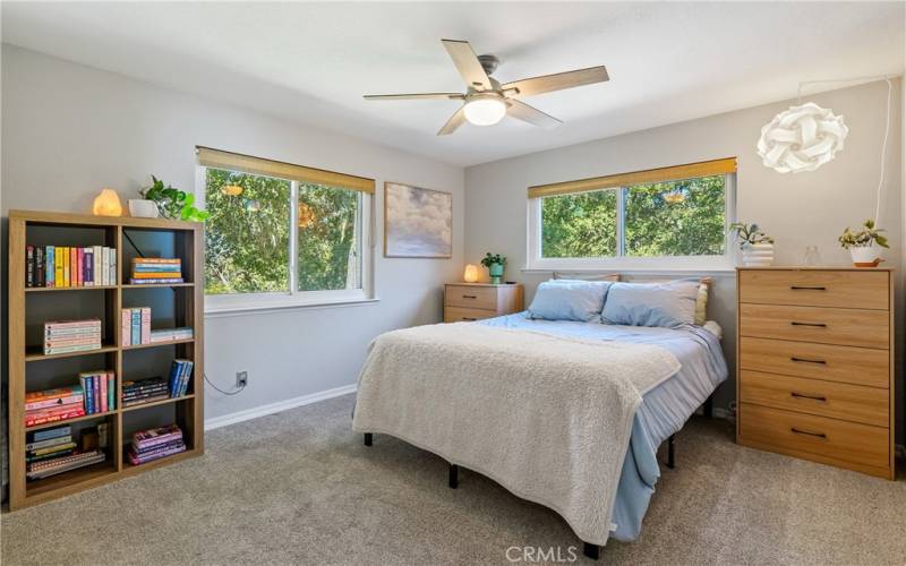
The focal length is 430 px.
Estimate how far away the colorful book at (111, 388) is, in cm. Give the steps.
Endpoints: (110, 371), (112, 411)
True span ≈ 20.7 cm
Span in the image = sqrt((112 - 110)^2 + (411 - 371)^2) = 40 px
Distance = focal length * true span / span in the image = 430 * 20.7 / 40 = 222.5 cm
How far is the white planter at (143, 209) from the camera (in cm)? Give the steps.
Endpoints: (128, 207), (158, 209)
True span ≈ 17.1 cm
Span in the image = sqrt((158 - 128)^2 + (209 - 207)^2) = 30 px
Distance = focal length * true span / span in the image = 430 * 17.1 / 30 = 245.1 cm
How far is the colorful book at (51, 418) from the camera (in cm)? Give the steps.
Endpoints: (24, 420), (84, 410)
True span ≈ 28.7 cm
Span in the image = sqrt((84 - 24)^2 + (420 - 410)^2) = 61 px
Distance = focal length * true span / span in the image = 430 * 28.7 / 61 = 202.3 cm
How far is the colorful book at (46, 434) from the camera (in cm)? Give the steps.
Endpoints: (26, 438), (71, 429)
True span ≈ 23.3 cm
Span in the image = sqrt((71 - 26)^2 + (438 - 429)^2) = 46 px
Distance = focal length * true span / span in the image = 430 * 23.3 / 46 = 217.8 cm
